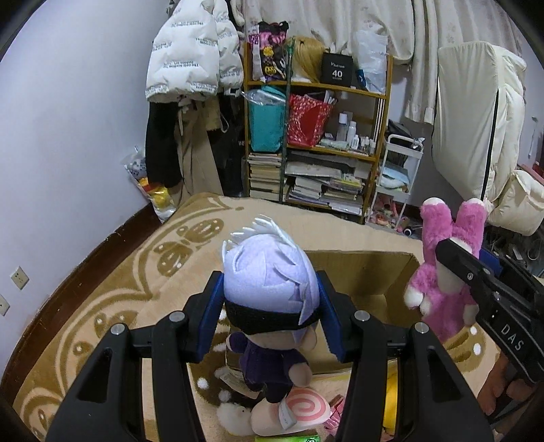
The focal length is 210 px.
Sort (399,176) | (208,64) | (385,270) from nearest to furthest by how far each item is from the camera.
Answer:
(385,270)
(208,64)
(399,176)

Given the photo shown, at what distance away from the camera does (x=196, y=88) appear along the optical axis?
0.63 meters

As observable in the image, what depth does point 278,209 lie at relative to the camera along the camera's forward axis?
0.54 m

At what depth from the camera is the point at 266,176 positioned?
1.08 meters

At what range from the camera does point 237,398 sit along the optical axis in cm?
19.2

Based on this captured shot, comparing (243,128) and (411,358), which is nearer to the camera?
(411,358)

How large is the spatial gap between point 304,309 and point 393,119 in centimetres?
129.9

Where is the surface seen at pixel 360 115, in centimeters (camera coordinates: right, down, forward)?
(52.4, -60.7, 100.5)

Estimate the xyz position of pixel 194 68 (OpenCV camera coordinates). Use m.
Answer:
(-0.275, -0.564, 0.582)

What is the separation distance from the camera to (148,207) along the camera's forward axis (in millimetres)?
1175

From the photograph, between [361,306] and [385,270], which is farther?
[361,306]

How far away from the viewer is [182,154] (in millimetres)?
978

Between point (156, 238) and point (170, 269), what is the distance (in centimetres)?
12.2

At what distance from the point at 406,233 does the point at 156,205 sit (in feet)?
4.88

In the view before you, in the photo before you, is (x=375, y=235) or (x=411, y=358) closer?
(x=411, y=358)

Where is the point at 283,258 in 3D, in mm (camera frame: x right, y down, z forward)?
(6, 16, 89)

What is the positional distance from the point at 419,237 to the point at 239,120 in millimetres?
1282

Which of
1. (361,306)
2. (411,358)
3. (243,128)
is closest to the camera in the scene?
(411,358)

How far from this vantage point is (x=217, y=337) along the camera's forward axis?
0.26 metres

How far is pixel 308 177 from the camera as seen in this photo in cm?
109.4

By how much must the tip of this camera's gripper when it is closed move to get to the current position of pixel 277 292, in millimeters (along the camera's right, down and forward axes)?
(4, -5, -47)

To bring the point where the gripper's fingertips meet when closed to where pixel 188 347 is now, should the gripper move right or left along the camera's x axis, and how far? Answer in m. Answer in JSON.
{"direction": "left", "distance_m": 0.028}

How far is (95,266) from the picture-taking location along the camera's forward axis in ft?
2.75

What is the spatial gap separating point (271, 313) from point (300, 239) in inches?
14.51

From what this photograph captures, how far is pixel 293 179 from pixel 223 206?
0.67 metres

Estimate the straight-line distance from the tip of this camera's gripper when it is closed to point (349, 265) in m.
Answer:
0.17

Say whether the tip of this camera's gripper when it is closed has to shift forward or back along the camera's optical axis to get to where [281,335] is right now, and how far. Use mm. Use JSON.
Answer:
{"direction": "back", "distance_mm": 43}
